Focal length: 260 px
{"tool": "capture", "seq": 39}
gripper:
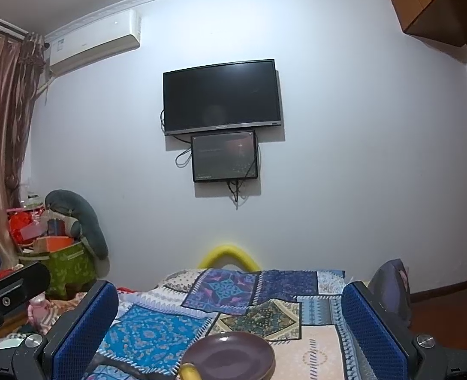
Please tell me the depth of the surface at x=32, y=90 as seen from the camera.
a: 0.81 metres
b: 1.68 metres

b

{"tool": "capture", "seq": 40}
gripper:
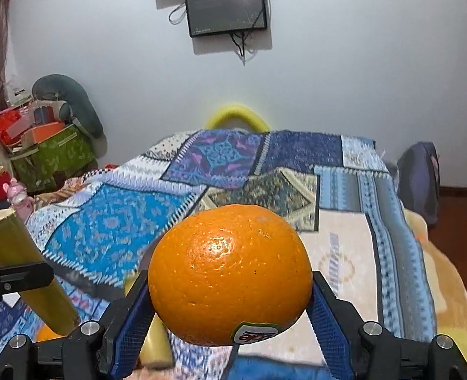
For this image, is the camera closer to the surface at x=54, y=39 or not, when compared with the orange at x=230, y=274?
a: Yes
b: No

b

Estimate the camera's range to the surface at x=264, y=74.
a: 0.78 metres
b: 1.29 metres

b

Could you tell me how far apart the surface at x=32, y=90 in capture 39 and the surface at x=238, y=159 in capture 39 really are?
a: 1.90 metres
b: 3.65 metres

a

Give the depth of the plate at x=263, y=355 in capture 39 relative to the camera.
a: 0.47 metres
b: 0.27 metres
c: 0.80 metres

a

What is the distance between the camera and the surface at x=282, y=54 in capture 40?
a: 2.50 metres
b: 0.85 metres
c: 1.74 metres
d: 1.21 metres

d

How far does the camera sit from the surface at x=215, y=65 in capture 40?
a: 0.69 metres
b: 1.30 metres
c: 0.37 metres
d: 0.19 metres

b

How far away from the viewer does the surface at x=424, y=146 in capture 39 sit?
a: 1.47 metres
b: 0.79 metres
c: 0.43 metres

a

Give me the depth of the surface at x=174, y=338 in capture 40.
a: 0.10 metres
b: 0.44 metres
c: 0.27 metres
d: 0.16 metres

c

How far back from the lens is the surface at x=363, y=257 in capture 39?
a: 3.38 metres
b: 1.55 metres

b

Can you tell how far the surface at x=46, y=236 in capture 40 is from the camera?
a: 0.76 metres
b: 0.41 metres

b

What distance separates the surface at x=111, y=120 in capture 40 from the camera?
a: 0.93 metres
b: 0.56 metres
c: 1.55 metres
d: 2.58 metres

c

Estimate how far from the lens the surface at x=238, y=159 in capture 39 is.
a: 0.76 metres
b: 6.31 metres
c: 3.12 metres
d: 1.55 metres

d

